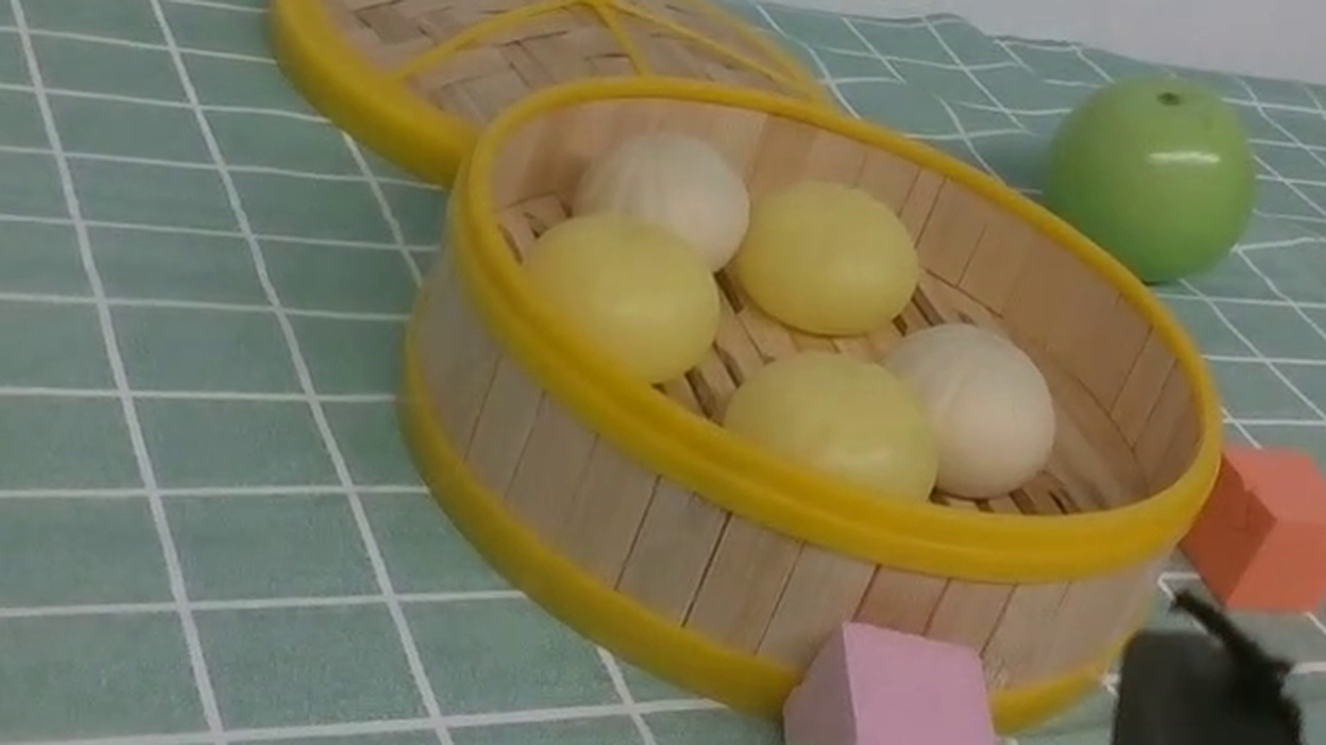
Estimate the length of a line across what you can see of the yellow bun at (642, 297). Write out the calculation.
Physical span ≈ 5.2 cm
Endpoints: (556, 227), (709, 352)
Span in the image = √((709 - 556)² + (352 - 227)²) = 198 px
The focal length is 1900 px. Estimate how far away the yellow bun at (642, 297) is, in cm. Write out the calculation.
Depth = focal length × physical span / span in the image = 1900 × 5.2 / 198 = 49.9 cm
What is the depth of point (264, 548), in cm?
44.5
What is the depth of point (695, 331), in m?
0.50
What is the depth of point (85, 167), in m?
0.56
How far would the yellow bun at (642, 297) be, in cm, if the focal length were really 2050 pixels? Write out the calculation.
Depth = focal length × physical span / span in the image = 2050 × 5.2 / 198 = 53.8 cm
